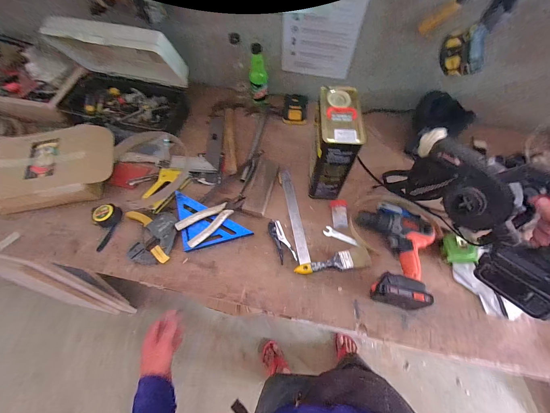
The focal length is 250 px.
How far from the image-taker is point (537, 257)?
1.235 feet

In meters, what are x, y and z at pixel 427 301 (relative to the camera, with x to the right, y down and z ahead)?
(0.321, 0.201, 0.526)

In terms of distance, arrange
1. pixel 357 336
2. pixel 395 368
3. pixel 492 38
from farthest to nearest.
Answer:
pixel 357 336
pixel 395 368
pixel 492 38

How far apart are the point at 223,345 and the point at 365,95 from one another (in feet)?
4.182

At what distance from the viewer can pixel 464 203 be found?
44.1 centimetres

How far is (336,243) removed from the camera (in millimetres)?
664

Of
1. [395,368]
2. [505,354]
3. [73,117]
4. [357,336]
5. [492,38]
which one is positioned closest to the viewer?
[505,354]

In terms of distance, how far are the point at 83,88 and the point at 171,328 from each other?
83.7 cm

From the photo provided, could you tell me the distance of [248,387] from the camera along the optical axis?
120.5 cm

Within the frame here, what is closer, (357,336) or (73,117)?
(73,117)

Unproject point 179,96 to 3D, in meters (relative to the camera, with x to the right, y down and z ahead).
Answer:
(-0.329, -0.376, 0.857)

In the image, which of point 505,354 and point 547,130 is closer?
point 505,354

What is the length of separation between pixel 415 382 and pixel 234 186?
1.282 meters

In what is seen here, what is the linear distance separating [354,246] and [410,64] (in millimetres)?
527

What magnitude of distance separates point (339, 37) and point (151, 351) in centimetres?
89.3

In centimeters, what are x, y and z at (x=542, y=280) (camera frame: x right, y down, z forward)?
(39.4, 10.8, 36.8)

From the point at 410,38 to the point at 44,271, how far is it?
137.8 centimetres

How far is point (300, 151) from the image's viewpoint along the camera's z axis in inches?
31.33

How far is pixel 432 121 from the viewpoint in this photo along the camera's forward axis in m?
0.722

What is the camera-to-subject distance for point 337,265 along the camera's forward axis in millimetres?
623

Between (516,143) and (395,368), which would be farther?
(395,368)

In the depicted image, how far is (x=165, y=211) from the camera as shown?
69.7 cm

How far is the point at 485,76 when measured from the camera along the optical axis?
702 millimetres
